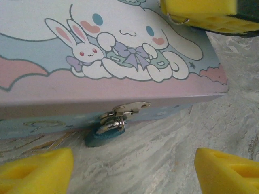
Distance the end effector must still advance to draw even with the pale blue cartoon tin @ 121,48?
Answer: 0.019 meters
